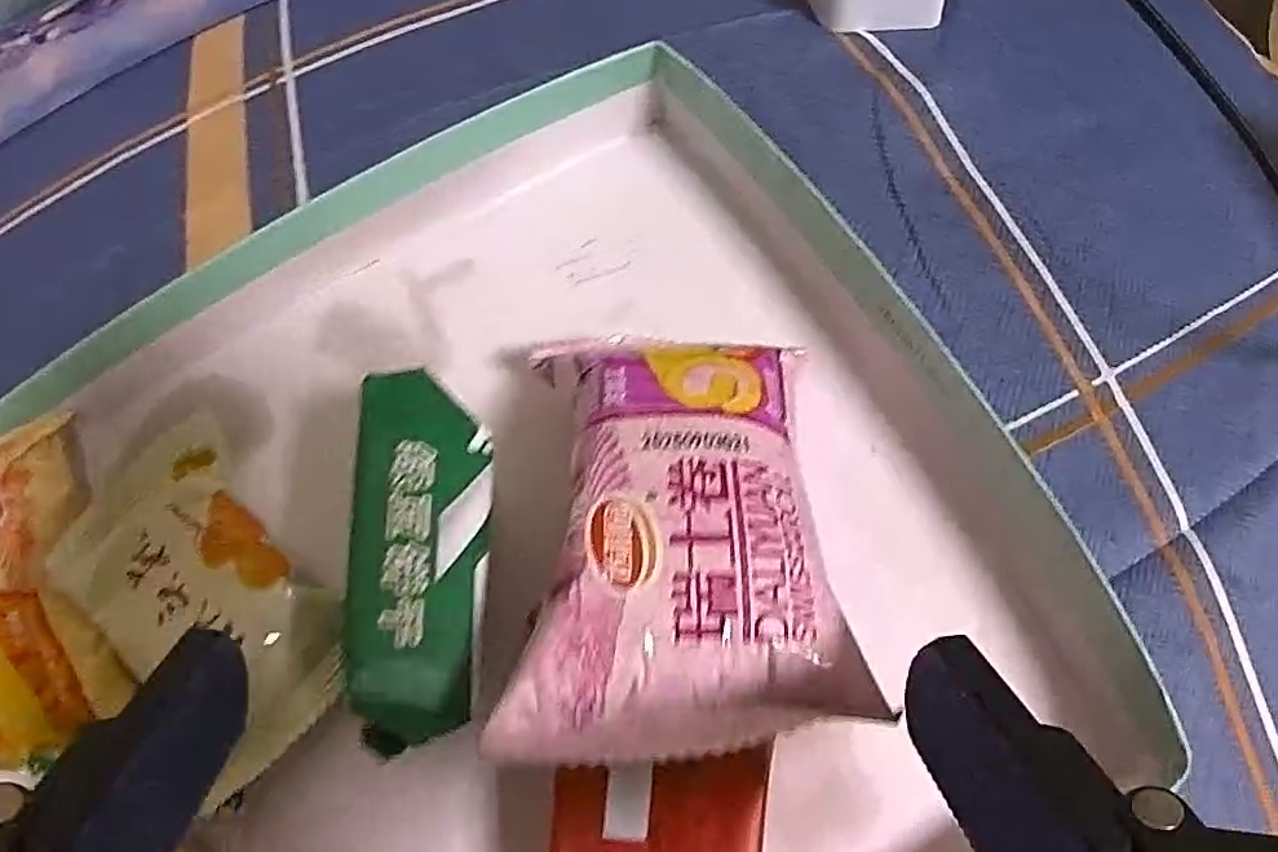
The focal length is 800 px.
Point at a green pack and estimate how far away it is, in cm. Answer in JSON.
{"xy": [423, 458], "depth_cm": 15.3}
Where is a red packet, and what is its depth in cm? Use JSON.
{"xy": [653, 848], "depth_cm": 13.1}
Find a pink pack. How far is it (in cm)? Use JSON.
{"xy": [688, 626], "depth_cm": 12.0}
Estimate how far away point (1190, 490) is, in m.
0.16
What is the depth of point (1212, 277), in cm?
18.7
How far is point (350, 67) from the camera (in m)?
0.28
